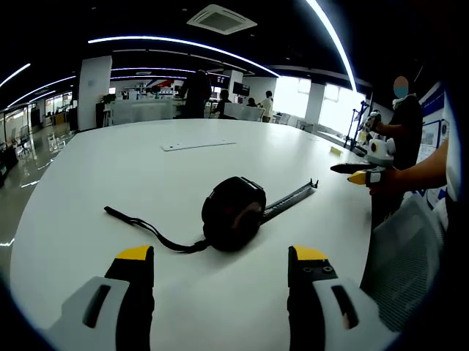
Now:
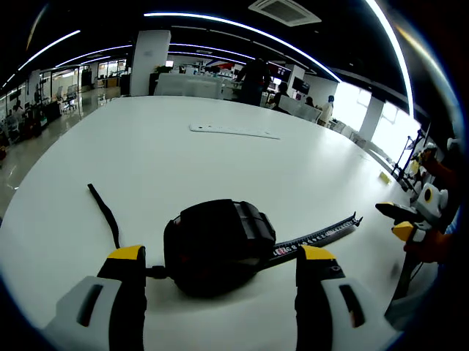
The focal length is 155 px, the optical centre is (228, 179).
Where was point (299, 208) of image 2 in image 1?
[268, 186]
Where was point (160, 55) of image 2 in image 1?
[103, 83]
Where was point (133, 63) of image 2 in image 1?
[79, 95]
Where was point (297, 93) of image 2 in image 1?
[238, 96]
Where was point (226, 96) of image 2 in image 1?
[173, 114]
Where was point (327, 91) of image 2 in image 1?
[267, 87]
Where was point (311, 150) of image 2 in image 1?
[263, 145]
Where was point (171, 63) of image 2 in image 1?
[113, 89]
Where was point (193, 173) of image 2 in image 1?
[186, 180]
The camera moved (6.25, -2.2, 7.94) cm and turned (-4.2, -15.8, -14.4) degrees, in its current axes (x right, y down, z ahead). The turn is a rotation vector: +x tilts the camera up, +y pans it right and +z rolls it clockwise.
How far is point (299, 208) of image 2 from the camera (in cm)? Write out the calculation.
Same point in image 1: (268, 186)
Lens distortion: too large to triangulate
Depth by eye ~ 23.5 cm
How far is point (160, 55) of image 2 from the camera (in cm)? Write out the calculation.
Same point in image 1: (103, 83)
Lens distortion: too large to triangulate
Depth by eye ~ 325.8 cm
